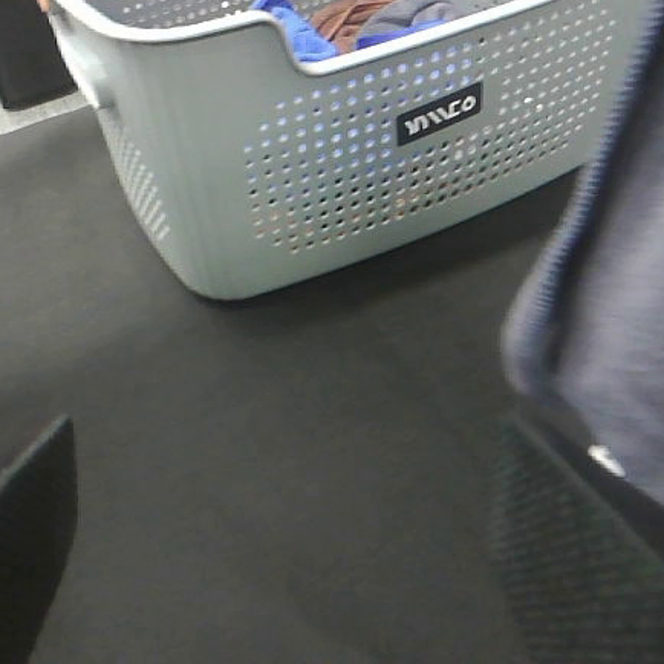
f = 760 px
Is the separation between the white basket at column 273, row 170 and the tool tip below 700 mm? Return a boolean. true
